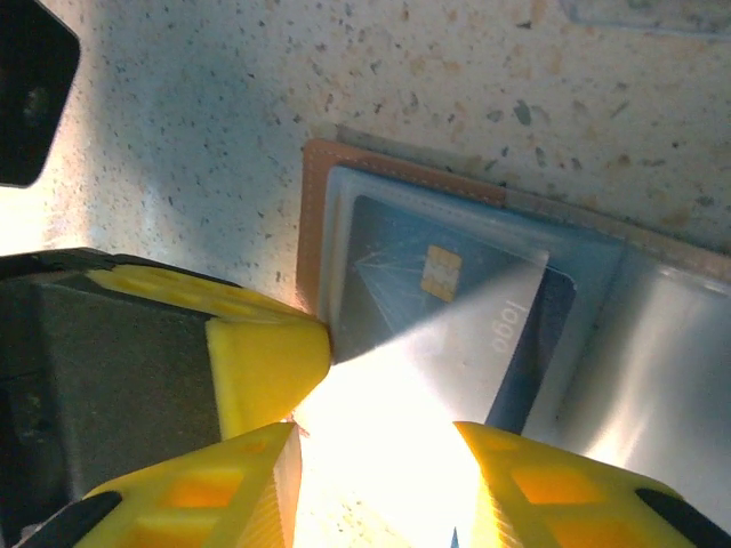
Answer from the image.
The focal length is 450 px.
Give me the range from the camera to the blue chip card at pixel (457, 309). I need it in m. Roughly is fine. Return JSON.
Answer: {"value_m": 0.10}
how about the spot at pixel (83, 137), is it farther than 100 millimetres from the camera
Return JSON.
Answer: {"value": true}
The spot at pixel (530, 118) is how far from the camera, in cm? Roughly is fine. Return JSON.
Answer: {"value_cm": 9}
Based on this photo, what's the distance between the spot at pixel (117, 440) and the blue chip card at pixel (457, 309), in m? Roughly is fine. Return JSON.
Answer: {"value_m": 0.08}
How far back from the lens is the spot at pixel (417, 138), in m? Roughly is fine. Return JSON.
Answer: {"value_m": 0.11}
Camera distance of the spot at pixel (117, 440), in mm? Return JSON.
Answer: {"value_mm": 96}
